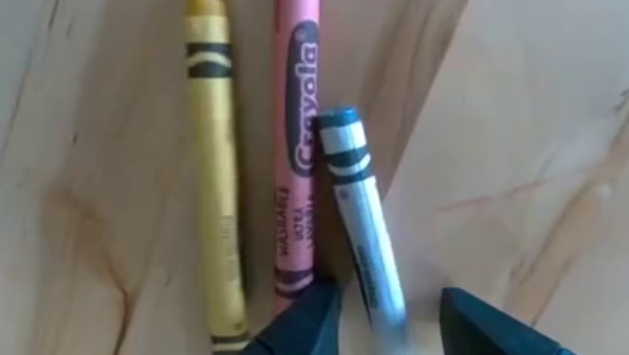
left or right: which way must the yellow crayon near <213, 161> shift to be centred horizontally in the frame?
right

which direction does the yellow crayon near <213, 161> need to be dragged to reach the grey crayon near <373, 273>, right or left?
right

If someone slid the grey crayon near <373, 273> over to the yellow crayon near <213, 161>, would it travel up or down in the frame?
up

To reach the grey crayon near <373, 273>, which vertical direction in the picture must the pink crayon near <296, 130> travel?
down

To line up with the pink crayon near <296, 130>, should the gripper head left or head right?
left

